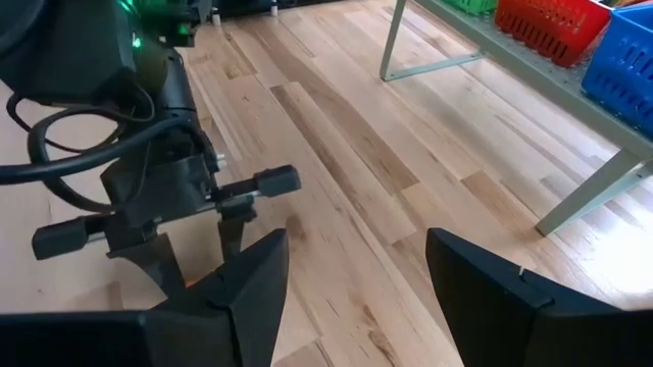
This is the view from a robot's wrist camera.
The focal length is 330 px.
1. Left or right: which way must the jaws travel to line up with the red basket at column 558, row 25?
Right.
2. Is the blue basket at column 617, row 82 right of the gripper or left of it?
Right.
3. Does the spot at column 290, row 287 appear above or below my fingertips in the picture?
Below.
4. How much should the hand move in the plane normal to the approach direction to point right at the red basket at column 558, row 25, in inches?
Right by 7.2 in, then up by 3.3 in.
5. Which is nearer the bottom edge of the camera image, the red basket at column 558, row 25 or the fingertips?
The fingertips.
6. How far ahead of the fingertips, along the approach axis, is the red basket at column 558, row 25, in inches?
About 8.5 in.
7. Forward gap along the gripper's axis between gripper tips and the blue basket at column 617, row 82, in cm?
About 16.0 cm.
